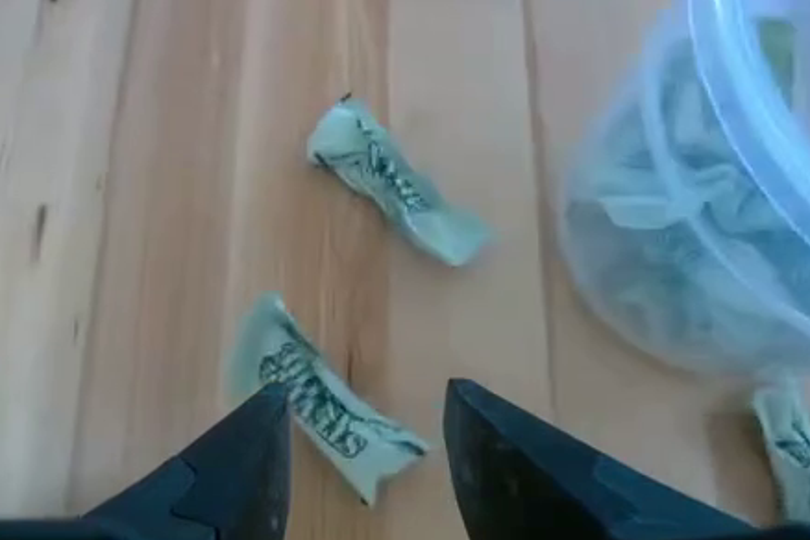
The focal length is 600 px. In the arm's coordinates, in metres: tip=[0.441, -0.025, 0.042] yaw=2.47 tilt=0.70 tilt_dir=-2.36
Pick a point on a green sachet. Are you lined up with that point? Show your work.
Green sachet: pixel (367, 444)
Going straight down, the gripper lands at: (349, 433)
Error right in the image ≈ 0.004 m
Error up in the image ≈ -0.002 m
Image right, in the arm's axes = (cos(yaw), sin(yaw)) = (cos(2.47), sin(2.47)) = (-0.783, 0.622)
Image up, in the arm's axes = (-sin(yaw), cos(yaw)) = (-0.622, -0.783)
Move = error right · image right + error up · image up = 0.004 · (-0.783, 0.622) + (-0.002) · (-0.622, -0.783) = (-0.002, 0.004) m
New position = tip + move = (0.441, -0.025) + (-0.002, 0.004) = (0.439, -0.021) m
Distance to move = √((-0.002)² + 0.004²) = 0.004 m
Lined up (within 0.02 m)? 0.004 < 0.02, so yes
